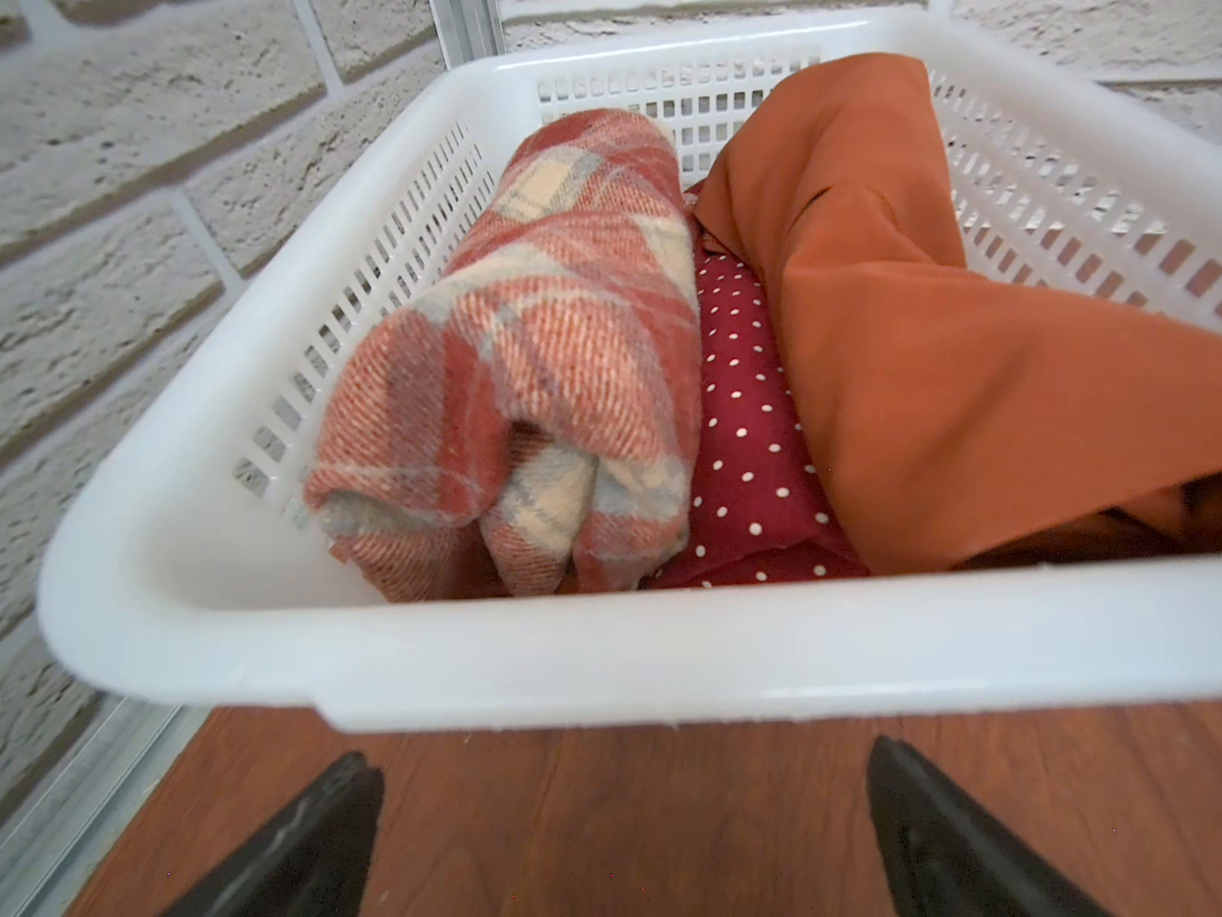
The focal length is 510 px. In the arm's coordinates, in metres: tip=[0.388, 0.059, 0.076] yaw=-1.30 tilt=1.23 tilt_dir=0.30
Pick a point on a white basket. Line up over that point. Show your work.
White basket: at (623, 659)
Spot straight below the gripper: (631, 762)
Error right in the image: about 0.001 m
Error up in the image: about 0.007 m
Image right, in the arm's axes = (cos(yaw), sin(yaw)) = (cos(-1.30), sin(-1.30)) = (0.267, -0.964)
Image up, in the arm's axes = (-sin(yaw), cos(yaw)) = (0.964, 0.267)
Move = error right * image right + error up * image up = 0.001 * (0.267, -0.964) + 0.007 * (0.964, 0.267) = (0.007, 0.001) m
Target = tip + move = (0.388, 0.059) + (0.007, 0.001) = (0.395, 0.060) m
Distance to move = sqrt(0.007^2 + 0.001^2) = 0.007 m
Lined up before the move (within 0.02 m)? 0.007 < 0.02, so yes
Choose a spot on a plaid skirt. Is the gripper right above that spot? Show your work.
Plaid skirt: at (542, 358)
Spot straight below the gripper: (631, 762)
Error right in the image: about -0.014 m
Error up in the image: about 0.061 m
Image right, in the arm's axes = (cos(yaw), sin(yaw)) = (cos(-1.30), sin(-1.30)) = (0.267, -0.964)
Image up, in the arm's axes = (-sin(yaw), cos(yaw)) = (0.964, 0.267)
Move = error right * image right + error up * image up = -0.014 * (0.267, -0.964) + 0.061 * (0.964, 0.267) = (0.055, 0.030) m
Target = tip + move = (0.388, 0.059) + (0.055, 0.030) = (0.443, 0.089) m
Distance to move = sqrt(0.055^2 + 0.030^2) = 0.063 m
Lined up (within 0.02 m)? 0.063 >= 0.02, so no
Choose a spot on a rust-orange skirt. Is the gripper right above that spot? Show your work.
Rust-orange skirt: at (980, 358)
Spot straight below the gripper: (631, 762)
Error right in the image: about 0.082 m
Error up in the image: about 0.066 m
Image right, in the arm's axes = (cos(yaw), sin(yaw)) = (cos(-1.30), sin(-1.30)) = (0.267, -0.964)
Image up, in the arm's axes = (-sin(yaw), cos(yaw)) = (0.964, 0.267)
Move = error right * image right + error up * image up = 0.082 * (0.267, -0.964) + 0.066 * (0.964, 0.267) = (0.086, -0.061) m
Target = tip + move = (0.388, 0.059) + (0.086, -0.061) = (0.474, -0.002) m
Distance to move = sqrt(0.086^2 + (-0.061)^2) = 0.105 m
Lined up (within 0.02 m)? 0.105 >= 0.02, so no
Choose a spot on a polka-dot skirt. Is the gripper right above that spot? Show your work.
Polka-dot skirt: at (741, 414)
Spot straight below the gripper: (631, 762)
Error right in the image: about 0.037 m
Error up in the image: about 0.099 m
Image right, in the arm's axes = (cos(yaw), sin(yaw)) = (cos(-1.30), sin(-1.30)) = (0.267, -0.964)
Image up, in the arm's axes = (-sin(yaw), cos(yaw)) = (0.964, 0.267)
Move = error right * image right + error up * image up = 0.037 * (0.267, -0.964) + 0.099 * (0.964, 0.267) = (0.105, -0.009) m
Target = tip + move = (0.388, 0.059) + (0.105, -0.009) = (0.493, 0.050) m
Distance to move = sqrt(0.105^2 + (-0.009)^2) = 0.105 m
Lined up (within 0.02 m)? 0.105 >= 0.02, so no
